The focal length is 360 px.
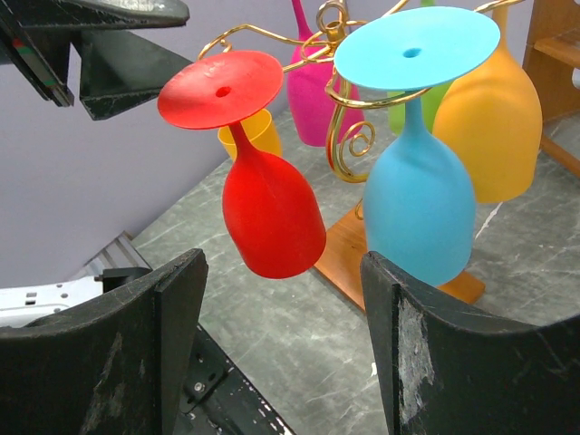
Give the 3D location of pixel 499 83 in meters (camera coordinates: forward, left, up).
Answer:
(0.243, -0.140, 0.090)

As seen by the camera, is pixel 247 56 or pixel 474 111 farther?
pixel 474 111

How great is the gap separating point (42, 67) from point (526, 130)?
0.313 m

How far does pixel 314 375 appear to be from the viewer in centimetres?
42.4

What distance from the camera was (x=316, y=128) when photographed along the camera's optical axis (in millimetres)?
405

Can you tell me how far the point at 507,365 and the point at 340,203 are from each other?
54.1cm

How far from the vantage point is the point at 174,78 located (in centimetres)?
21.0

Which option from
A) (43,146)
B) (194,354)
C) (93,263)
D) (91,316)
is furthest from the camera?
(93,263)

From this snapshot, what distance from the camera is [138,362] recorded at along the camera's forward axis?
85 mm

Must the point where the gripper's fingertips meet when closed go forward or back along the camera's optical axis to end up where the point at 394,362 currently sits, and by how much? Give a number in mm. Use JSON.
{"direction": "back", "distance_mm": 51}

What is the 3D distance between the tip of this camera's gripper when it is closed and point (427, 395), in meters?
0.084

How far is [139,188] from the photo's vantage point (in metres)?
0.687

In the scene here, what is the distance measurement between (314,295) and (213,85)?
353 mm

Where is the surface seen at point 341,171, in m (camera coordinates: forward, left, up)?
(0.323, -0.040, 0.039)

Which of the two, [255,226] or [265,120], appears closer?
[255,226]

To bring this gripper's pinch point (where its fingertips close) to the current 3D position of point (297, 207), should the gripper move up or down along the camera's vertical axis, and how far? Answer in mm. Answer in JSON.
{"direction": "up", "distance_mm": 22}

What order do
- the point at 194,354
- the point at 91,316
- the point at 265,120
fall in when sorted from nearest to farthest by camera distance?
the point at 91,316
the point at 194,354
the point at 265,120

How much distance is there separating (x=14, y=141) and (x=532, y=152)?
2.154ft

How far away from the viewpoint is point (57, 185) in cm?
58.8

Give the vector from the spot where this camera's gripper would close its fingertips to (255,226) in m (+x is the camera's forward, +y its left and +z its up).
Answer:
(0.099, 0.026, 0.009)

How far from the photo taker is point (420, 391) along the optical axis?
0.078 meters

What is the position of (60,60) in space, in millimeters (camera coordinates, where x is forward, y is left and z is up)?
(206, 138, 90)

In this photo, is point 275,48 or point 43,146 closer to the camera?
point 43,146

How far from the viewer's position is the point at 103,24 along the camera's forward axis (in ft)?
0.586

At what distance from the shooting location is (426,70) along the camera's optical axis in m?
0.156

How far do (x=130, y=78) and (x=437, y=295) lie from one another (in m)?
0.223

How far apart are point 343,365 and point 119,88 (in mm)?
366
